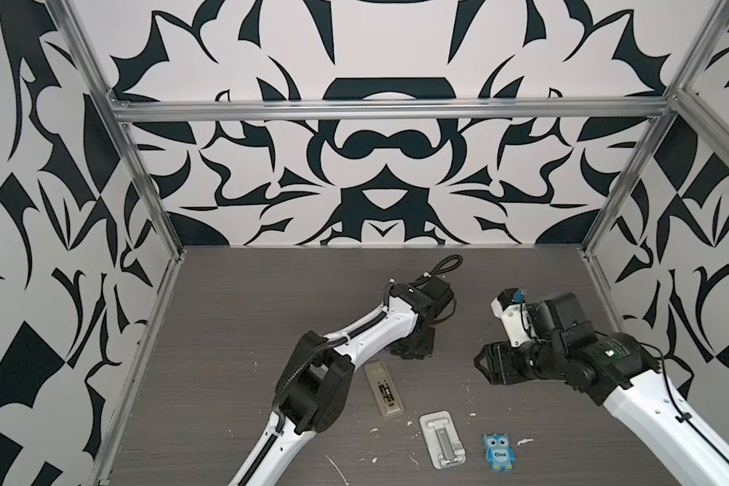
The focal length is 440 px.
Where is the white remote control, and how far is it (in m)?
(389, 402), 0.919 m
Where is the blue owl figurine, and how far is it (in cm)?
(498, 453), 84.9 cm
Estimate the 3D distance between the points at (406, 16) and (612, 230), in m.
0.78
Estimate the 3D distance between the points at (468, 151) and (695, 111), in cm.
44.4
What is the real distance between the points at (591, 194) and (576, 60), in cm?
37.7
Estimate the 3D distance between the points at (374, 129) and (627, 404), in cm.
77.2
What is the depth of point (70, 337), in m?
0.86
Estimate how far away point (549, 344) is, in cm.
62.4
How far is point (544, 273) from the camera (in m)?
1.23
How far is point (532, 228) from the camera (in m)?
1.23
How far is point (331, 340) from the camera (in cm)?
64.3
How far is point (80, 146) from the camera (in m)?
0.88
